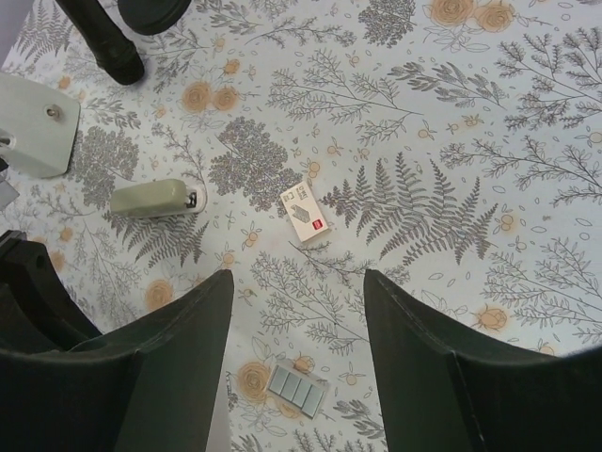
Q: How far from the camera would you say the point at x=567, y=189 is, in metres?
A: 0.298 metres.
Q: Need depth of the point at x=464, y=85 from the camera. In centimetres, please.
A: 33.6 centimetres.
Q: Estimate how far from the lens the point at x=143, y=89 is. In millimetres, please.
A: 467 millimetres.
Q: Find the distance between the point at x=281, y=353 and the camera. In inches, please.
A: 14.2 inches.
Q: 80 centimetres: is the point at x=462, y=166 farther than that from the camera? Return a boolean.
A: False
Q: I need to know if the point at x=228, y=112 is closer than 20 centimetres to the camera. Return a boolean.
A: False
